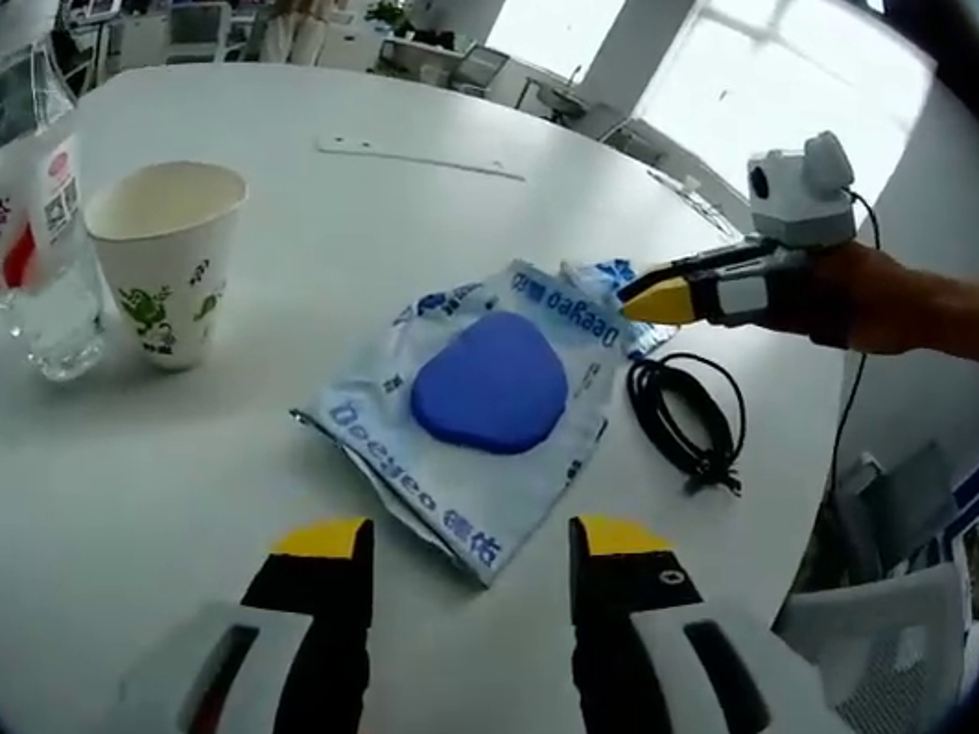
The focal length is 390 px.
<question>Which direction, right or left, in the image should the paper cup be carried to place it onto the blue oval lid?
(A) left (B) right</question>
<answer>B</answer>
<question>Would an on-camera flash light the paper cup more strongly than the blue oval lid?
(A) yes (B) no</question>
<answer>A</answer>
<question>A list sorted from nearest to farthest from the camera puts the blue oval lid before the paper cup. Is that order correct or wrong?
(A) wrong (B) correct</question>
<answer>A</answer>
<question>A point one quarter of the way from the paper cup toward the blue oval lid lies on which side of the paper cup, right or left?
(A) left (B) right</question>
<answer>B</answer>
